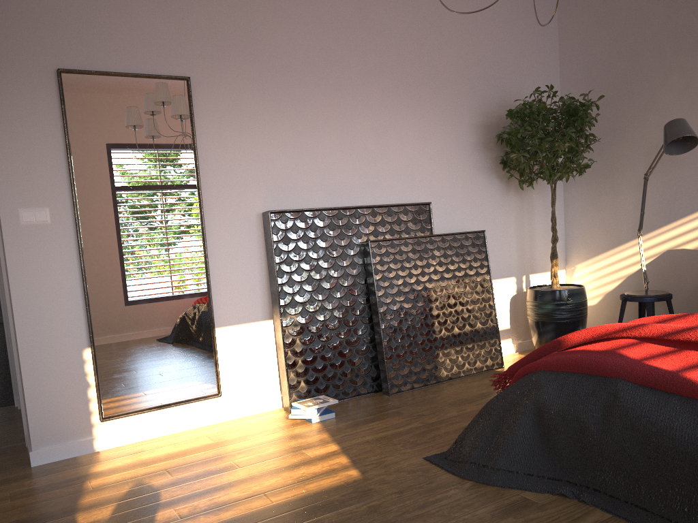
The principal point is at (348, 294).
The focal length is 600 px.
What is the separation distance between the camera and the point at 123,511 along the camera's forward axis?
2.52m

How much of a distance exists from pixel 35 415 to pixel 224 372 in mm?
1022

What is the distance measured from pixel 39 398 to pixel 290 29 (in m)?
2.58

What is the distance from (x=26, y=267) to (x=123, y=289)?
475mm

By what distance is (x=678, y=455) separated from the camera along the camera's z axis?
1975 mm

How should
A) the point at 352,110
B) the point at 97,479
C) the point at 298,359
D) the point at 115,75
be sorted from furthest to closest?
1. the point at 352,110
2. the point at 298,359
3. the point at 115,75
4. the point at 97,479

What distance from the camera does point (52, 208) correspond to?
3.10 m

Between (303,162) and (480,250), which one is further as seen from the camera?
(480,250)

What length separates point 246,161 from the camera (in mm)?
3627

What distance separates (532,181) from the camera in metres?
4.55

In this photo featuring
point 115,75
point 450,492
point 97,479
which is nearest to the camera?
point 450,492

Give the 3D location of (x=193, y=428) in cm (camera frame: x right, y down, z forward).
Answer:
(-91, 78, 354)

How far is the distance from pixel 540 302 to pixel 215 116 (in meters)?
2.61

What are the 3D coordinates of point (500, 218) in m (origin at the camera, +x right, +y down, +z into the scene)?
(1.19, -0.60, 4.73)

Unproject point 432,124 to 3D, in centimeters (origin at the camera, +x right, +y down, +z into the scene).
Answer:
(60, -122, 433)

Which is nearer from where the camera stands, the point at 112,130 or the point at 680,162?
the point at 112,130

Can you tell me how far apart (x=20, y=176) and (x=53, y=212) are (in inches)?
8.9

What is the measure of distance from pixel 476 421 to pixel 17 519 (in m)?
2.01

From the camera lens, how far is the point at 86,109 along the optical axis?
3.15m

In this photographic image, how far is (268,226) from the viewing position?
363 cm

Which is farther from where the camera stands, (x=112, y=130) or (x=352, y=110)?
(x=352, y=110)

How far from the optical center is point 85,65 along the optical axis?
3.14 metres

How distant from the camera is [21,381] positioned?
10.8ft
